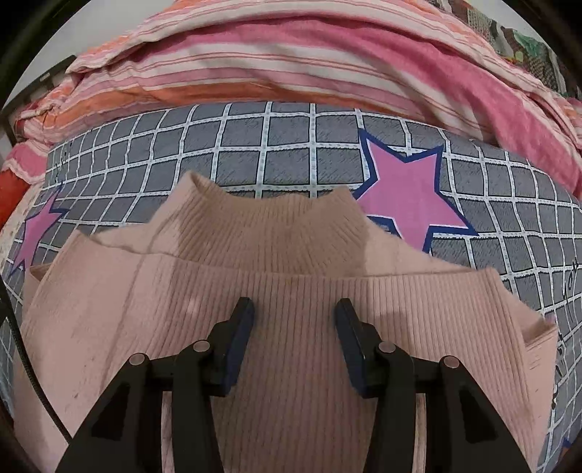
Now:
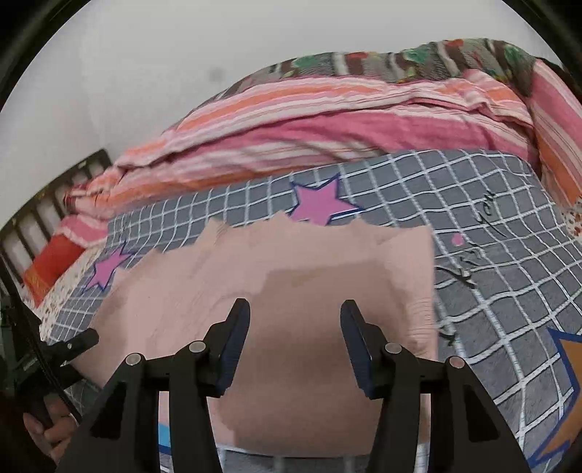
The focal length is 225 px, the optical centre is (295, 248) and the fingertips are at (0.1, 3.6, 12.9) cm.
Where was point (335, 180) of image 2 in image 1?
[435, 155]
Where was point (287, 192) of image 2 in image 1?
[349, 146]
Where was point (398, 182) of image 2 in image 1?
[510, 200]
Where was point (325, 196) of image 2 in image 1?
[419, 179]
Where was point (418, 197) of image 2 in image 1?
[531, 238]
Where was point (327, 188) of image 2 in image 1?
[423, 166]
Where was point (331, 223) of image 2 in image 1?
[434, 248]
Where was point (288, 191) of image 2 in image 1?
[353, 146]
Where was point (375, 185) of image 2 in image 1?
[487, 191]
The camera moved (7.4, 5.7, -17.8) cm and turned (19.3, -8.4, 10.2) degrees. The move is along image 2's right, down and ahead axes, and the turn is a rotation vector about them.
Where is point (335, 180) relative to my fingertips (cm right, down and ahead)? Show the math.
Same point in image 1: (435, 155)
Lens distortion: too large to triangulate
Depth: about 34.2 cm
Right of the camera: about 6.3 cm
Down from the camera: about -10.8 cm
From the fingertips = (right, down, depth) - fingertips = (6.3, -10.8, 34.2) - (0.1, 3.6, 12.9) = (6.2, -14.4, 21.3) cm
Between the fingers? no
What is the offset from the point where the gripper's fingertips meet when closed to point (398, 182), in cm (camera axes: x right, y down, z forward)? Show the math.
Same point in image 1: (510, 200)
Lens distortion: too large to triangulate
Depth: about 30.3 cm
Right of the camera: about 15.5 cm
Down from the camera: about -9.9 cm
From the fingertips = (right, down, depth) - fingertips = (15.5, -9.9, 30.3) - (0.1, 3.6, 12.9) = (15.4, -13.5, 17.4) cm
Between the fingers? no
